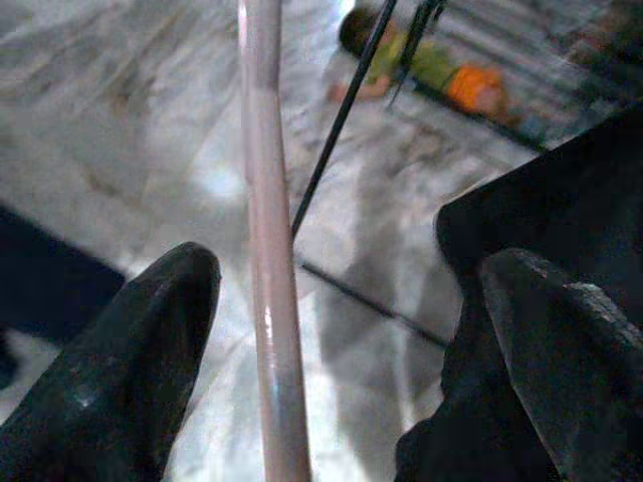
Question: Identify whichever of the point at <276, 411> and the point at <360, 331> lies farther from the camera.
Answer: That would be the point at <360, 331>.

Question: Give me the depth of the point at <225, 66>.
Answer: Its depth is about 40.3 inches.

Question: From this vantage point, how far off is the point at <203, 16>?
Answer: 43.5 inches or so.

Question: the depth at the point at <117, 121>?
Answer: It's 35.0 inches away.

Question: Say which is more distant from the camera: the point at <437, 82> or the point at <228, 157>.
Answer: The point at <437, 82> sits farther back.

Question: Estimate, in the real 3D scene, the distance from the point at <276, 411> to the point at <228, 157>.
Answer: It's about 33.9 inches.

